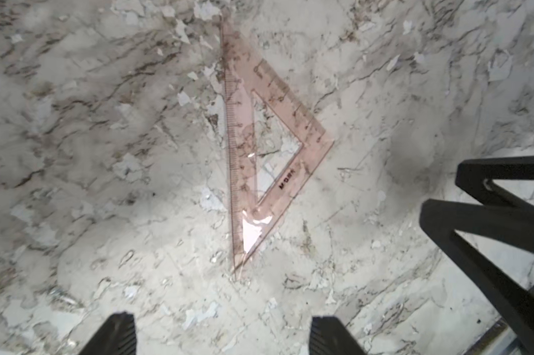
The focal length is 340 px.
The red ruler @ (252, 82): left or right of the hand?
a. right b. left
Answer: a.
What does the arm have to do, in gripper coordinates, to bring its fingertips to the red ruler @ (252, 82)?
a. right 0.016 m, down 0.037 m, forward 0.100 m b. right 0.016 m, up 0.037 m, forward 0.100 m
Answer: b.
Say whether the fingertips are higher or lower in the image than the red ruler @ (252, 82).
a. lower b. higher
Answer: a.
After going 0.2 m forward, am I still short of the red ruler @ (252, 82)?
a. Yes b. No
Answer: b.
